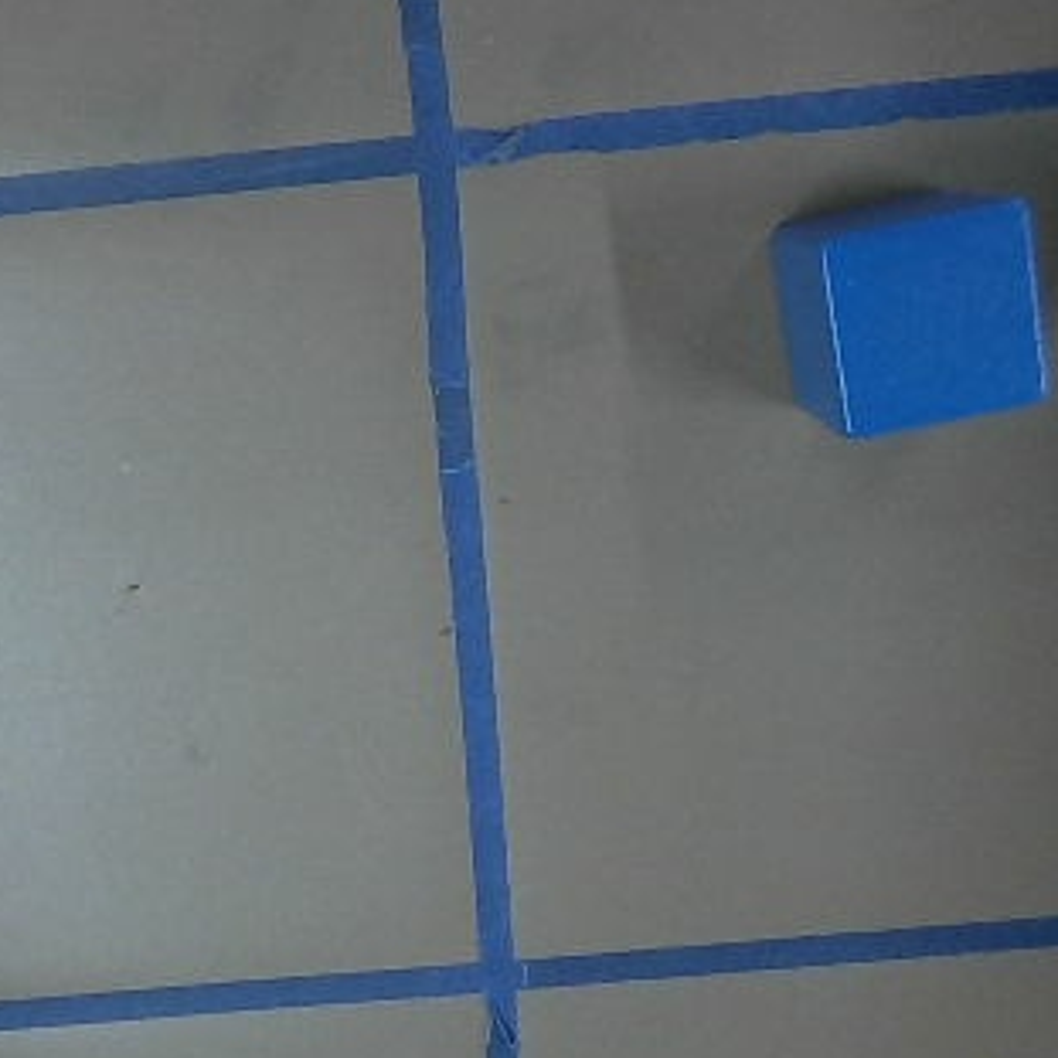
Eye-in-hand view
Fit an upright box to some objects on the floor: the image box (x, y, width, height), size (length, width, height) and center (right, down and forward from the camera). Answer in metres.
- blue cube: [772, 194, 276, 245], [0.053, 0.052, 0.053], [0.090, -0.057, 0.409] m

